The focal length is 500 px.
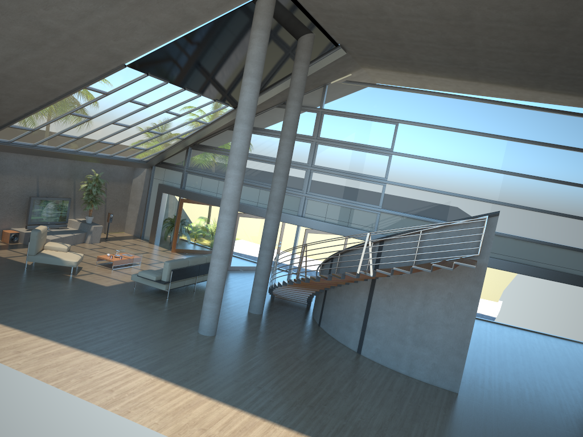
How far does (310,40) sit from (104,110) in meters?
5.58

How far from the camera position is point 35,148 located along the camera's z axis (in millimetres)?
14148

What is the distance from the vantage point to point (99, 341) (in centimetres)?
909

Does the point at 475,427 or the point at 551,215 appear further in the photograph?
the point at 551,215

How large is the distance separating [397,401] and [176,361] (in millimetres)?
3963

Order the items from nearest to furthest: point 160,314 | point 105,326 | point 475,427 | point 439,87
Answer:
point 475,427
point 105,326
point 160,314
point 439,87

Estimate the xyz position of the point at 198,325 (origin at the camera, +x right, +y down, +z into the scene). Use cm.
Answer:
(-202, 232, 1096)

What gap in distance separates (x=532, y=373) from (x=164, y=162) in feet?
45.8

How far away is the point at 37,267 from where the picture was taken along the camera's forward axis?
13.0 meters

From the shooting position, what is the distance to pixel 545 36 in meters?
9.77

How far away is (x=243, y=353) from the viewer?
9814 mm

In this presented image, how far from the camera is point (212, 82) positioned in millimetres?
13185

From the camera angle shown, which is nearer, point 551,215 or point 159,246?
point 551,215

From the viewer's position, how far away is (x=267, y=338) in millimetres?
10965

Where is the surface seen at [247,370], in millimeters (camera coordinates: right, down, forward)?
(-781, 2730, 9049)

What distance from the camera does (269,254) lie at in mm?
12441

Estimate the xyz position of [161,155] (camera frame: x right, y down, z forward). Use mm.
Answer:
(-4675, -2281, 18144)

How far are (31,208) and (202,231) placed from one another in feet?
18.9

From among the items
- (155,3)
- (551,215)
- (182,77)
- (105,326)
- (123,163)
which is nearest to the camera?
(155,3)

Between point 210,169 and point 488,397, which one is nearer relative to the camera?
point 488,397

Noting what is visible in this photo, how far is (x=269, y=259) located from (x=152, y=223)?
26.4 feet

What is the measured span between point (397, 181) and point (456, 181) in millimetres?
1726

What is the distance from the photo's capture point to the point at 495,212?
9506 mm
